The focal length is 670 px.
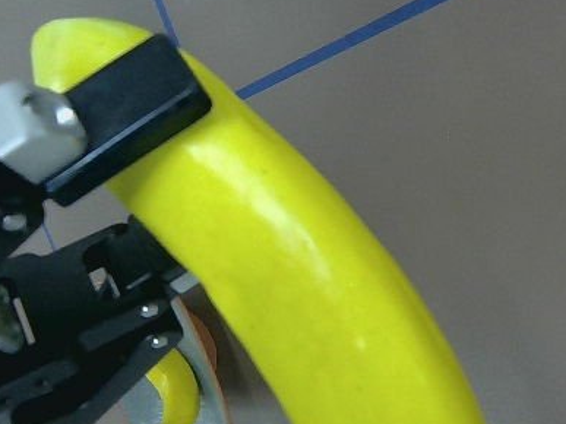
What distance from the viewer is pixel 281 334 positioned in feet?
0.489

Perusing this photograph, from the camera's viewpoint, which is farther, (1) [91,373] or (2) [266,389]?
(2) [266,389]

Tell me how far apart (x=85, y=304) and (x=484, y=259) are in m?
0.370

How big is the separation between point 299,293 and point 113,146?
0.049m

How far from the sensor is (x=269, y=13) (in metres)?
0.562

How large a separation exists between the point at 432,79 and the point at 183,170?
0.361 m

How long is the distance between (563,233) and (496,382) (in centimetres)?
14.7

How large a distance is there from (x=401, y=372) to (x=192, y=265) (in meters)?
0.053

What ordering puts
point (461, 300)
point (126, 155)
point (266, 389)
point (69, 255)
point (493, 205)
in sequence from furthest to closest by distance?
point (266, 389) → point (461, 300) → point (493, 205) → point (69, 255) → point (126, 155)

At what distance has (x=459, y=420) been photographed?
140 mm

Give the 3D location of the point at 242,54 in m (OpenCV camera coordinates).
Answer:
(-0.036, -0.139, 0.598)

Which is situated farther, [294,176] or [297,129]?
[297,129]

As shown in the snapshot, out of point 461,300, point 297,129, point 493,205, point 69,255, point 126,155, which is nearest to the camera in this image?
point 126,155

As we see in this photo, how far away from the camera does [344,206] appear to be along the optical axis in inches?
6.06

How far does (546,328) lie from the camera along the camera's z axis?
1.570 feet

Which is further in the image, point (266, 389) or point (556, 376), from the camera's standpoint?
point (266, 389)

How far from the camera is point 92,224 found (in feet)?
2.847

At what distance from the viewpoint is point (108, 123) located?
0.144m

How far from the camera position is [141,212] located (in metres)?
0.161

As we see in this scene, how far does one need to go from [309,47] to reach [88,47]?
401mm

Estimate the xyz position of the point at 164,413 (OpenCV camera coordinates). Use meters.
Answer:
(-0.124, 0.213, 0.734)

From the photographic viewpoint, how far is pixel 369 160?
21.25 inches

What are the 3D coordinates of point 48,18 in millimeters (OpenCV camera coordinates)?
(-263, -219, 786)
